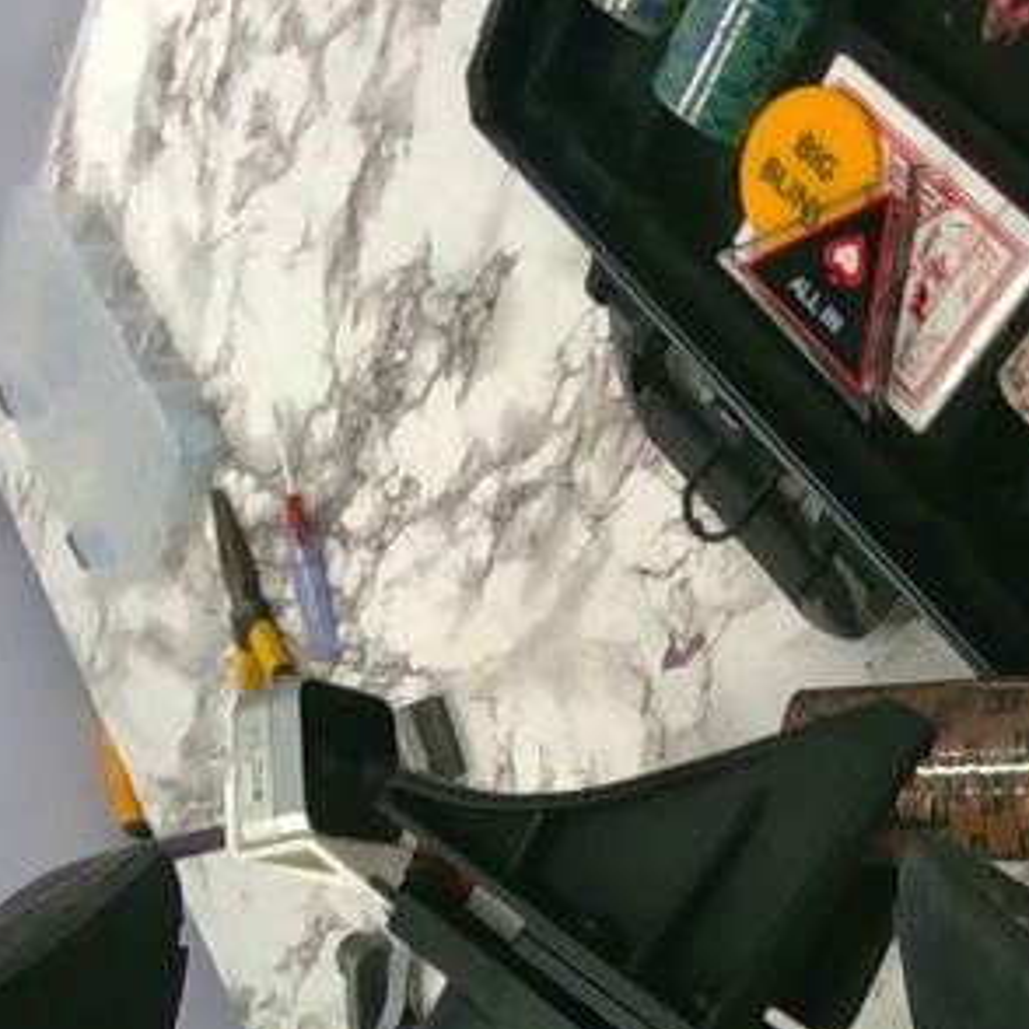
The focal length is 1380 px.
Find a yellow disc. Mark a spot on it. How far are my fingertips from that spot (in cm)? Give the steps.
Where the fingertips would meet: at (538, 879), depth ≈ 14.9 cm
Yellow disc: at (810, 148), depth ≈ 39.6 cm
Ahead = object depth − fingertip depth = 39.6 − 14.9 = 24.7 cm
Right of the fingertips ≈ 6.9 cm
Down from the fingertips ≈ -17.9 cm
Total distance = √(ahead² + right² + down²) = √(24.7² + 6.9² + (-17.9)²) = 31.3 cm
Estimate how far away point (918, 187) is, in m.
0.373
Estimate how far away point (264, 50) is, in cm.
63.5
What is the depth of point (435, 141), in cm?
56.2
